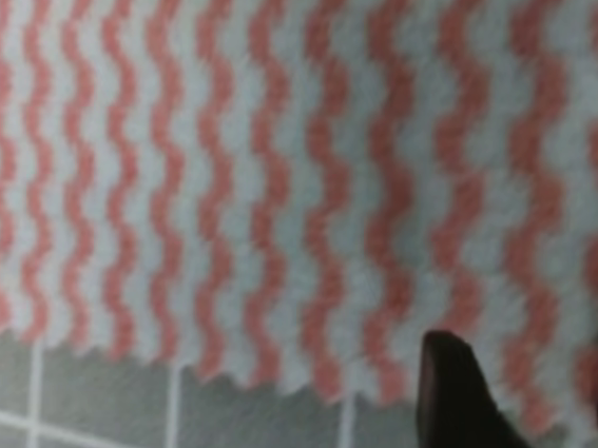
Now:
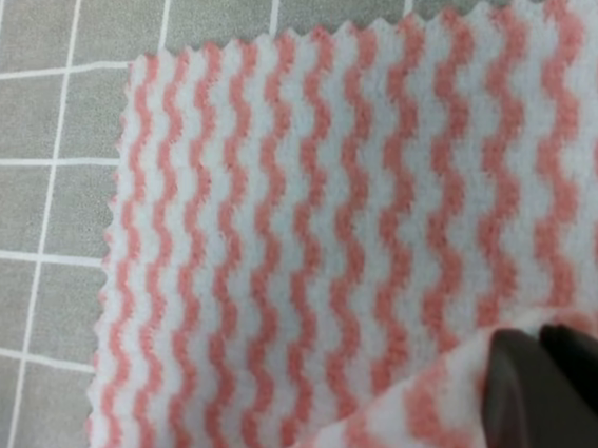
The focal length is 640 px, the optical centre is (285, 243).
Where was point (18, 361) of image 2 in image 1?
out of view
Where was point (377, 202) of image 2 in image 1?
out of view
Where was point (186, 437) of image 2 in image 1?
[5, 72]
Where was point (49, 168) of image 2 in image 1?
out of view
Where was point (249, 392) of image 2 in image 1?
[66, 3]
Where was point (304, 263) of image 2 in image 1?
out of view
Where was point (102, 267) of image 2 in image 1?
out of view
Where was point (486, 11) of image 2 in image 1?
out of view
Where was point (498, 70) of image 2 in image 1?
out of view
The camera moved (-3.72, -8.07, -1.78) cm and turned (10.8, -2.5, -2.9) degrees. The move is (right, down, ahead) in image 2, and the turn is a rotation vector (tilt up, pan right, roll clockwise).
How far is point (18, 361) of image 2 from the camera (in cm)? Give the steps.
Match in image 1: out of view, so can't triangulate
Depth by eye: about 25.3 cm
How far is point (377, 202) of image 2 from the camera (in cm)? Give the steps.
Match in image 1: out of view, so can't triangulate
Depth by eye: about 19.2 cm
